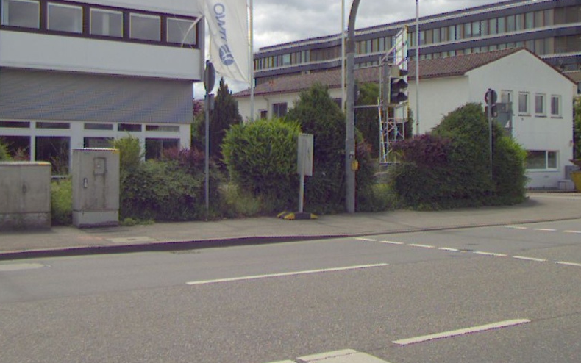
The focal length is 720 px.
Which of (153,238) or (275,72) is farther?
(275,72)

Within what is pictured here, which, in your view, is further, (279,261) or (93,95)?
(93,95)

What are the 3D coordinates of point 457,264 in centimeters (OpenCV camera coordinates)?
(203, 97, 923)

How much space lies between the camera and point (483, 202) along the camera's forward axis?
62.9 feet

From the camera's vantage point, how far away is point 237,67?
18990 mm

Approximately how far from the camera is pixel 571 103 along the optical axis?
2172 inches

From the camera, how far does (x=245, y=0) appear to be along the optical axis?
1901 cm

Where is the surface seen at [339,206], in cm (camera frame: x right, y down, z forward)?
(105, 54, 1658)

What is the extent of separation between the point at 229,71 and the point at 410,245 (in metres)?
9.16

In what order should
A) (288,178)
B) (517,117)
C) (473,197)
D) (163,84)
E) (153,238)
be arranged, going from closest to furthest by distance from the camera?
(153,238), (288,178), (473,197), (163,84), (517,117)

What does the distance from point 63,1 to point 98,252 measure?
1117 inches

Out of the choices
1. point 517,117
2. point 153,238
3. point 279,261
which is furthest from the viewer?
point 517,117

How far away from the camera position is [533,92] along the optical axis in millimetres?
51500

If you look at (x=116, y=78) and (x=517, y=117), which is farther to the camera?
(x=517, y=117)

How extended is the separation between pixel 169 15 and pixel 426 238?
101 ft

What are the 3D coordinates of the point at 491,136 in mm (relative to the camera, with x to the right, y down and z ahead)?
(5568, -1249, 20879)

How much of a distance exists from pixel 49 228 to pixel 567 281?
7.85 m

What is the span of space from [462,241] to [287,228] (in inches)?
118

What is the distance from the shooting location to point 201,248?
10.7 metres

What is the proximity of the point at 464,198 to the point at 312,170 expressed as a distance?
4808 mm

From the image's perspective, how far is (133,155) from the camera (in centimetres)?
1472

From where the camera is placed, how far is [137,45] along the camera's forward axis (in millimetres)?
35673

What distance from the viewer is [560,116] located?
49.3 metres
